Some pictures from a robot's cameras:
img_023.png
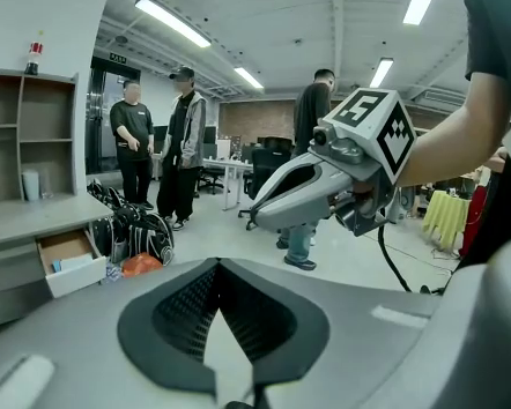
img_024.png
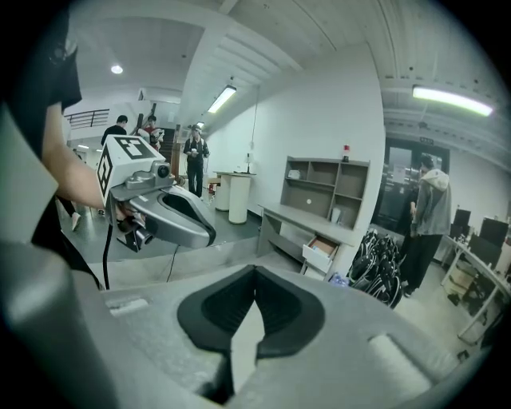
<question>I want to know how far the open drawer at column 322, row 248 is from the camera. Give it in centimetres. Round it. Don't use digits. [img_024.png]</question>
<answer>eighty-two centimetres</answer>
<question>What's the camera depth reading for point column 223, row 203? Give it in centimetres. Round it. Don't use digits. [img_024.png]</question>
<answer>two hundred twenty-three centimetres</answer>
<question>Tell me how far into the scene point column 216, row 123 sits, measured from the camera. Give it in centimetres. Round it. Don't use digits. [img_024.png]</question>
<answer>three hundred sixty-three centimetres</answer>
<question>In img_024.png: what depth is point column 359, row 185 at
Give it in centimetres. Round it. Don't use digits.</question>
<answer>eighty-nine centimetres</answer>
